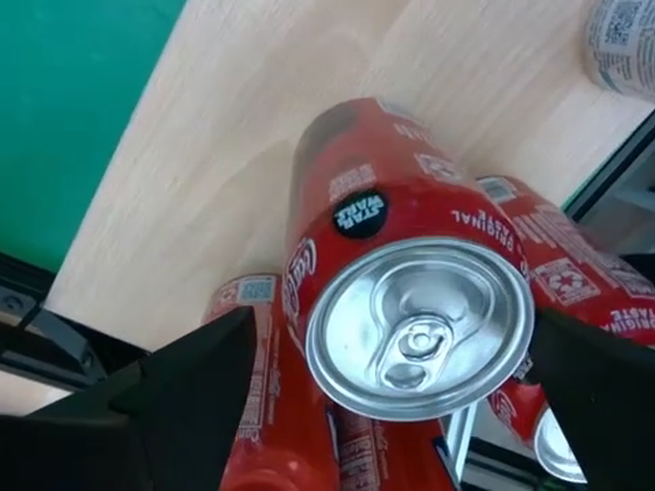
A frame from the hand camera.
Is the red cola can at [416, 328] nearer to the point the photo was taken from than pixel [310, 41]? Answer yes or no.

yes

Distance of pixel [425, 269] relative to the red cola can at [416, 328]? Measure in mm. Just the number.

13

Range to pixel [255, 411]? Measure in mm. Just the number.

140

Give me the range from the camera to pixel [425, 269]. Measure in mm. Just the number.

89

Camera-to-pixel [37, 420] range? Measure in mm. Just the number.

45

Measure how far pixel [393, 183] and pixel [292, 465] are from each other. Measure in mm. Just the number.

87

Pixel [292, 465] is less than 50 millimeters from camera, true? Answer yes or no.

no

